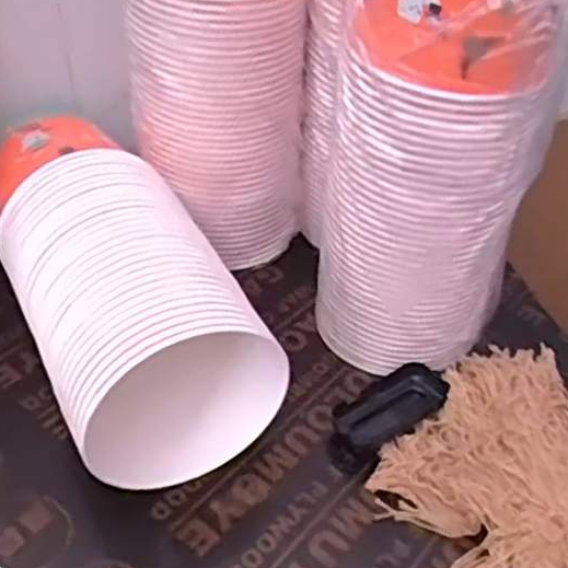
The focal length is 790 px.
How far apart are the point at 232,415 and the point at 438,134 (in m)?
0.270

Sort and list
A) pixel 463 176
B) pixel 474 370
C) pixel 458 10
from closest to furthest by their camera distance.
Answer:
pixel 458 10 → pixel 463 176 → pixel 474 370

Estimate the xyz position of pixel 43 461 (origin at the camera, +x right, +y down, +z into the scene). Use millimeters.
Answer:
(-194, 144, 665)

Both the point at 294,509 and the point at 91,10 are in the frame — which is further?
the point at 91,10

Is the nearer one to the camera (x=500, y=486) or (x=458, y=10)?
(x=458, y=10)

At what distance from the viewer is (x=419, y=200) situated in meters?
0.611

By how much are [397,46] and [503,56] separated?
0.241 ft

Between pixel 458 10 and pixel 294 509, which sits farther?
pixel 294 509

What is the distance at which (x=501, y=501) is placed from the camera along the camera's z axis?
1.984 feet

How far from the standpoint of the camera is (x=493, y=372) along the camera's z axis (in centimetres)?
68.9

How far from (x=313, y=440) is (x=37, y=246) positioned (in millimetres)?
283

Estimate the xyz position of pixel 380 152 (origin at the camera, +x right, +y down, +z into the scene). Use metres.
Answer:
(0.075, -0.101, 0.599)

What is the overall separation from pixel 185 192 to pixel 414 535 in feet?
1.265

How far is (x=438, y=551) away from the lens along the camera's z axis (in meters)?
0.614

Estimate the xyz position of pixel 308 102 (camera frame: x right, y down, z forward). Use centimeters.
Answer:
(2.5, -18.2, 78.3)

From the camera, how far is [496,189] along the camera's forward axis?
0.600 m

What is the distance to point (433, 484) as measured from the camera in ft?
2.074

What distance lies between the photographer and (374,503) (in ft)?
2.113

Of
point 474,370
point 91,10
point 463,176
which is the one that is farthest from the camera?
point 91,10

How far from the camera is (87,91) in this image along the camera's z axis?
2.720 feet

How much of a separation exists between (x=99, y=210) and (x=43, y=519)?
242 millimetres

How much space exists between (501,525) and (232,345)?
0.250 m

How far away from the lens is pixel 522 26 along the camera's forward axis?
20.17 inches
